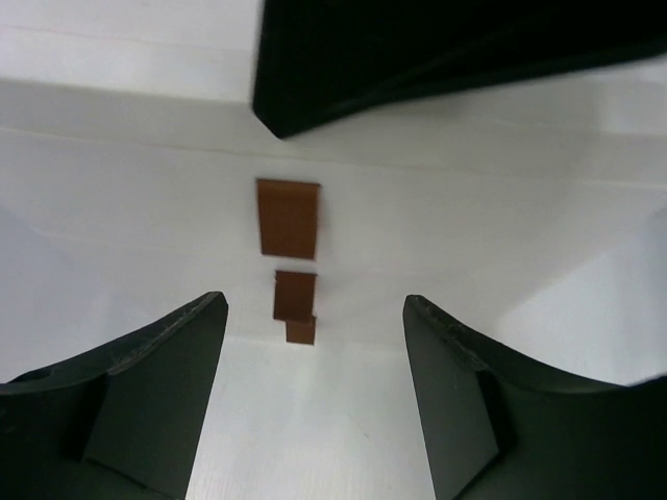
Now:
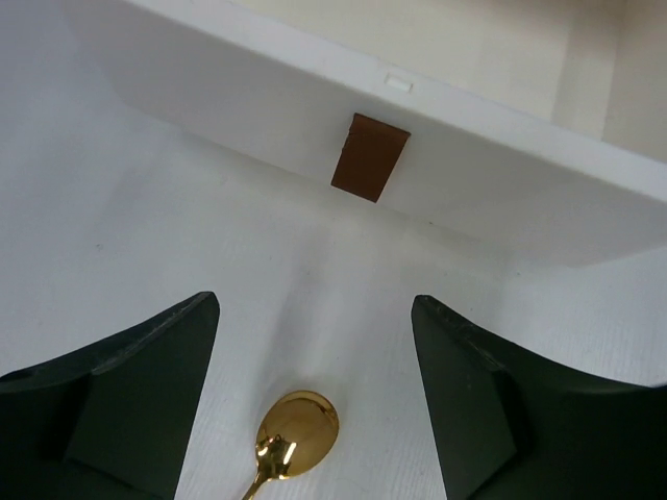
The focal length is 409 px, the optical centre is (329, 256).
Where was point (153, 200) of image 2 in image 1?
hidden
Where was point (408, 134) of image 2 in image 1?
moved
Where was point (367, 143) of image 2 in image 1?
moved
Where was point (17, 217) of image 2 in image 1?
out of view
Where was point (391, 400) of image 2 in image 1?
out of view
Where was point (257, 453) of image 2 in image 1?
out of view
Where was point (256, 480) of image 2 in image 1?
out of view
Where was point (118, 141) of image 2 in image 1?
hidden
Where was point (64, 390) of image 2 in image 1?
on the gripper
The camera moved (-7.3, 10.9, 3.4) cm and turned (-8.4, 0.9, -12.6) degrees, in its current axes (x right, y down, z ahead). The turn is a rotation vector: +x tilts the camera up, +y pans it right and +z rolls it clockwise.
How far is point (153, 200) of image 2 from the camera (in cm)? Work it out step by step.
In image 1: hidden, so can't triangulate
Estimated depth: about 25.5 cm
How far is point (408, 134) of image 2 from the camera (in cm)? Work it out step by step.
In image 1: it moved, so can't triangulate
Estimated depth: about 13.3 cm
